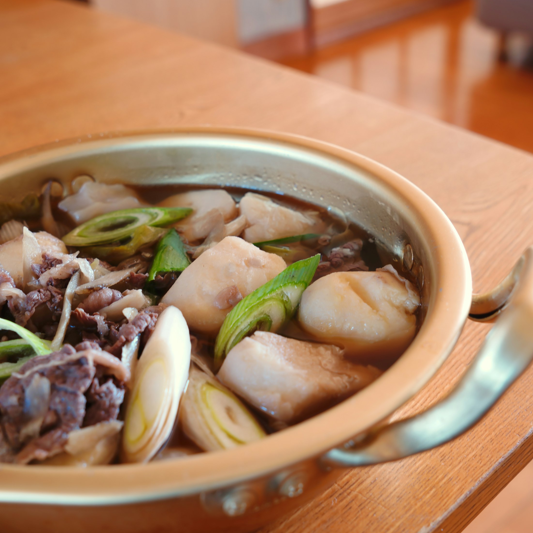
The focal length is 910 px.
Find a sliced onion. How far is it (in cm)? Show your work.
Position in the image: (156, 389)
Edges: (136, 461), (177, 309)
Span in the image = sqrt((177 - 136)^2 + (461 - 309)^2) = 157 px
Physical span: about 5.3 cm
Distance = focal length * physical span / span in the image = 910 * 5.3 / 157 = 30.7 cm
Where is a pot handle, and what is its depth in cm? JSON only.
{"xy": [488, 368], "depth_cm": 25.4}
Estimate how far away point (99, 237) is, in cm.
40.2
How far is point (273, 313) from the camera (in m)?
0.356
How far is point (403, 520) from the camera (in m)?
0.314
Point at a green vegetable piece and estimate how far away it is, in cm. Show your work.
Position in the image: (122, 224)
Edges: (63, 239), (191, 209)
Span in the image = sqrt((191 - 63)^2 + (239 - 209)^2) = 131 px
Physical span: about 5.9 cm
Distance = focal length * physical span / span in the image = 910 * 5.9 / 131 = 41.0 cm
